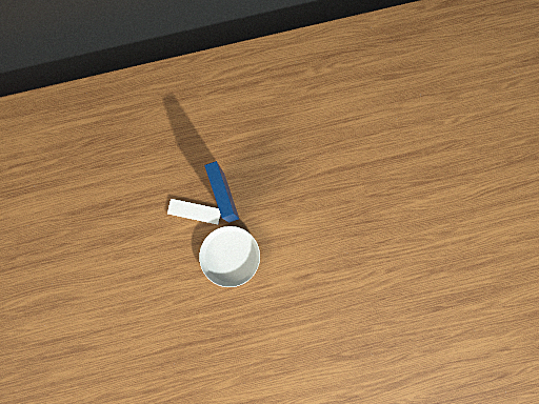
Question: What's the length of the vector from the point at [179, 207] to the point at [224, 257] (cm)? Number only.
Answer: 13.3

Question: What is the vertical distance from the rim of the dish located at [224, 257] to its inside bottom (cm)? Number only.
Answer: 2.4

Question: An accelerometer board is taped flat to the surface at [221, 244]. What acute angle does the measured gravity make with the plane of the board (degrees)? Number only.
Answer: 90

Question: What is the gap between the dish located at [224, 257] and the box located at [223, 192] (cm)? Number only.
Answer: 0.9

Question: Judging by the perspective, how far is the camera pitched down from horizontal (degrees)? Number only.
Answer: 84

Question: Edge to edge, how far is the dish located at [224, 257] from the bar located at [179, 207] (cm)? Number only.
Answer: 1.1

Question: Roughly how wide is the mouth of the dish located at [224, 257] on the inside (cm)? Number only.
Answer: 11.4

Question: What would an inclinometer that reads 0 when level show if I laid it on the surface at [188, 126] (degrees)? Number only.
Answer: 0

